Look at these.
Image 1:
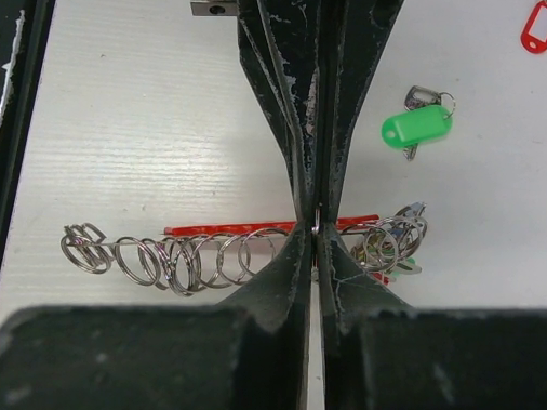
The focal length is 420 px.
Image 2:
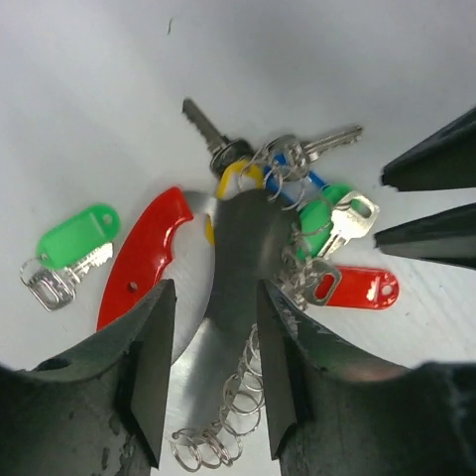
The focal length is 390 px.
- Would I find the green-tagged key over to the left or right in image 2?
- right
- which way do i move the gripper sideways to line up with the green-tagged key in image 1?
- right
